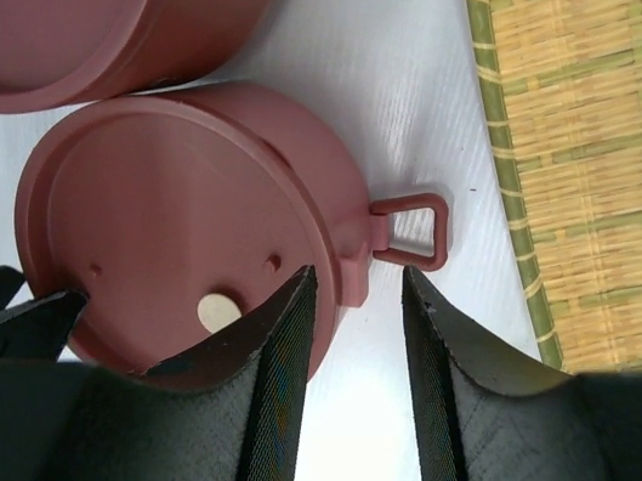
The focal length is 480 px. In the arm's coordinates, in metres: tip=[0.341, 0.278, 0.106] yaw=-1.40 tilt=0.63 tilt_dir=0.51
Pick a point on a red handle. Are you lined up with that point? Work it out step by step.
Red handle: at (385, 208)
Where the gripper would land if lowered vertically: (400, 201)
Offset right in the picture: about -0.008 m
Offset up in the picture: about -0.004 m
Picture right, in the arm's axes = (cos(yaw), sin(yaw)) = (cos(-1.40), sin(-1.40)) = (0.170, -0.985)
Picture up, in the arm's axes = (-sin(yaw), cos(yaw)) = (0.985, 0.170)
Move = offset right * picture right + offset up * picture up = -0.008 * (0.170, -0.985) + (-0.004) * (0.985, 0.170) = (-0.005, 0.007) m
Target = tip + move = (0.341, 0.278) + (-0.005, 0.007) = (0.336, 0.285) m
Length of the move = sqrt((-0.005)^2 + 0.007^2) = 0.009 m
Lined up (within 0.02 m)? 0.009 < 0.02, so yes
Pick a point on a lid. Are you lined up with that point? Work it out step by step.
Lid: at (155, 208)
Where the gripper would land if lowered vertically: (400, 201)
Offset right in the picture: about -0.094 m
Offset up in the picture: about 0.005 m
Picture right, in the arm's axes = (cos(yaw), sin(yaw)) = (cos(-1.40), sin(-1.40)) = (0.170, -0.985)
Picture up, in the arm's axes = (-sin(yaw), cos(yaw)) = (0.985, 0.170)
Move = offset right * picture right + offset up * picture up = -0.094 * (0.170, -0.985) + 0.005 * (0.985, 0.170) = (-0.011, 0.093) m
Target = tip + move = (0.341, 0.278) + (-0.011, 0.093) = (0.330, 0.371) m
Length of the move = sqrt((-0.011)^2 + 0.093^2) = 0.094 m
Lined up (within 0.02 m)? 0.094 >= 0.02, so no
